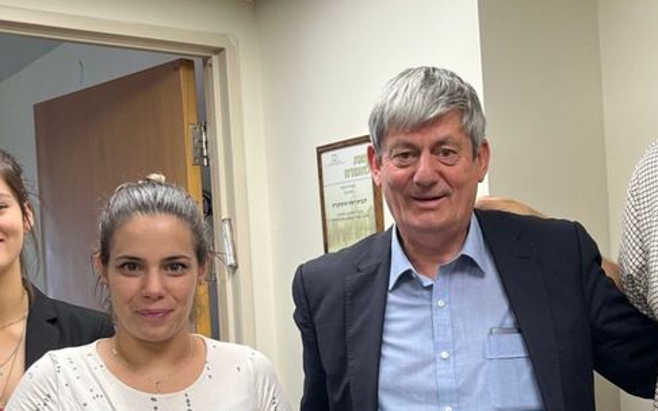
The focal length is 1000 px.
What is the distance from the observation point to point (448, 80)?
5.15ft

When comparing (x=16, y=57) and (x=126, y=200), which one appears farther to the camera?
(x=16, y=57)

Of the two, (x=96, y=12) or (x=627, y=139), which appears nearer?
(x=627, y=139)

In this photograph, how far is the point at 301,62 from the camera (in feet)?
10.3

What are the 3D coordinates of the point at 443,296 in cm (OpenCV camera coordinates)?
(18, 15, 160)

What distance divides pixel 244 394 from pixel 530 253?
511 mm

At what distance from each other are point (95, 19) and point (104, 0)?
0.23 ft

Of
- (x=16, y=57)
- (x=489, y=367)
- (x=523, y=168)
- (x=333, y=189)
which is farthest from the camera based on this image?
(x=16, y=57)

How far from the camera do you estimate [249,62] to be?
3331mm

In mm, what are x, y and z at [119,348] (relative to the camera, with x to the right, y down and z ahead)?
(-320, 221, 1569)

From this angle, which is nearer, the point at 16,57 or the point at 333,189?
the point at 333,189

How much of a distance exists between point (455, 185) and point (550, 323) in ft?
0.87

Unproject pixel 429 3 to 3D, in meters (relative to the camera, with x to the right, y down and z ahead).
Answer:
(0.26, -0.52, 2.62)

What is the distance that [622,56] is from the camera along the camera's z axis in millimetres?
2616

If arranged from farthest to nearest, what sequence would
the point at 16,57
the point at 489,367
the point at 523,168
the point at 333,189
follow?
the point at 16,57 > the point at 333,189 > the point at 523,168 > the point at 489,367

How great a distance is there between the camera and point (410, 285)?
164 cm

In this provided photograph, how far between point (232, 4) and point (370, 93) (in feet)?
2.37

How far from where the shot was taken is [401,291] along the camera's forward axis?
1641mm

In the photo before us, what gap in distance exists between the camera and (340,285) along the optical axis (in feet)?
5.52

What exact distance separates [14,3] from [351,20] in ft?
3.09

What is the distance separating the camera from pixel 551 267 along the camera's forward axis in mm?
1610

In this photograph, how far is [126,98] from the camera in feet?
11.6

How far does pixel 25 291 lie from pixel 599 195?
1453 millimetres
